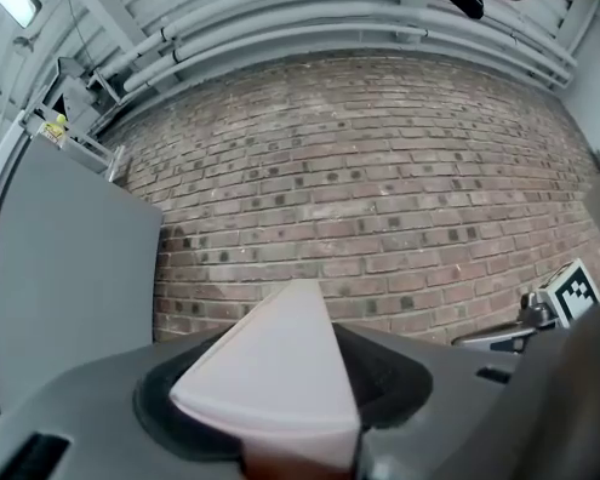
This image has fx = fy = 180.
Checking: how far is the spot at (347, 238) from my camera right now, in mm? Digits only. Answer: 539
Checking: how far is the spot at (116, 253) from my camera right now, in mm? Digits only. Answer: 370
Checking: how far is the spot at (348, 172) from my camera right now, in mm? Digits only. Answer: 590
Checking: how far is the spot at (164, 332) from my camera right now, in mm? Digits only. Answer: 521
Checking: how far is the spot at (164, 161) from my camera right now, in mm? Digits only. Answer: 730
